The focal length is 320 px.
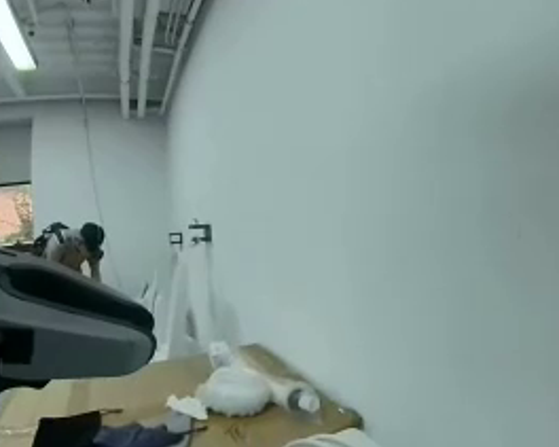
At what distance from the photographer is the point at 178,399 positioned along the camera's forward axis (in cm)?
66.3

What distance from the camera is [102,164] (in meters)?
3.248

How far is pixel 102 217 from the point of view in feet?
10.377

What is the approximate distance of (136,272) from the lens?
3.151m

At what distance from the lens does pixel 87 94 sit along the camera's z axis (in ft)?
10.333

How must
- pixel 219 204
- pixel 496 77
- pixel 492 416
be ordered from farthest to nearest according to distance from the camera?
pixel 219 204 → pixel 496 77 → pixel 492 416

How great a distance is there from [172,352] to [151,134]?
9.220 feet

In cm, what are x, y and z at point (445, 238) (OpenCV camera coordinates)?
(23.1, 1.3, 41.9)

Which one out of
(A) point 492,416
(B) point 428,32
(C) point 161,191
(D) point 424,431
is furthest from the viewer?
(C) point 161,191

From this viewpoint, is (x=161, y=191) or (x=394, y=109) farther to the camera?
(x=161, y=191)

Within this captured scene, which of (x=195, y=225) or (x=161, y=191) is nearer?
(x=195, y=225)

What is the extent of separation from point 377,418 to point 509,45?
0.627 m

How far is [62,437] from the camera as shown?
48.6 cm

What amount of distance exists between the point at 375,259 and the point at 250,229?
0.651 m

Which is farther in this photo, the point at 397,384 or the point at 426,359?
the point at 397,384

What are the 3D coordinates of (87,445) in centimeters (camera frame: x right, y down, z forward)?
(-37.1, 38.6, 45.7)

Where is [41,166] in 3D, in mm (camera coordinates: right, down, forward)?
(-2450, -702, 3051)

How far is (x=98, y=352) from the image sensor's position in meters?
0.133

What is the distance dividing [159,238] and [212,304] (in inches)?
71.07

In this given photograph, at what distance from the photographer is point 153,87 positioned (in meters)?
3.158

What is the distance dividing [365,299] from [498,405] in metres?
0.302

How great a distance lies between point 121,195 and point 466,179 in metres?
3.419

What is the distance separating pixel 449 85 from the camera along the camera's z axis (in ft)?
1.397
